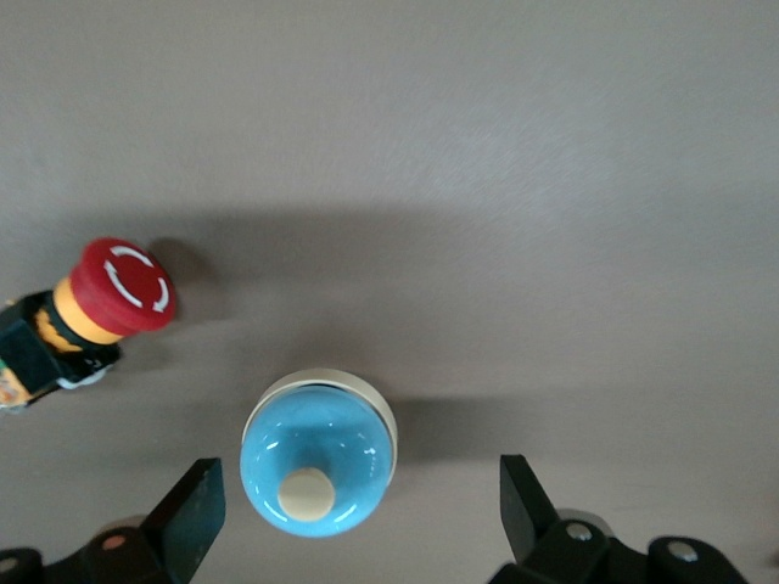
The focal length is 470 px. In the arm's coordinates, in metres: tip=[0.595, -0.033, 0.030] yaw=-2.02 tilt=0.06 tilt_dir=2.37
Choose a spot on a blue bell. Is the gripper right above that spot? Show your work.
Blue bell: pixel (318, 455)
Going straight down, the gripper lands at: (362, 457)
Offset right in the picture ≈ -0.016 m
Offset up in the picture ≈ 0.002 m
Picture right, in the arm's axes = (cos(yaw), sin(yaw)) = (cos(-2.02), sin(-2.02)) = (-0.434, -0.901)
Picture up, in the arm's axes = (-sin(yaw), cos(yaw)) = (0.901, -0.434)
Move = offset right × picture right + offset up × picture up = -0.016 × (-0.434, -0.901) + 0.002 × (0.901, -0.434) = (0.009, 0.014) m
Target = tip + move = (0.595, -0.033) + (0.009, 0.014) = (0.604, -0.019) m
Length of the move = √(0.009² + 0.014²) = 0.017 m
Lined up (within 0.02 m)? 0.017 < 0.02, so yes
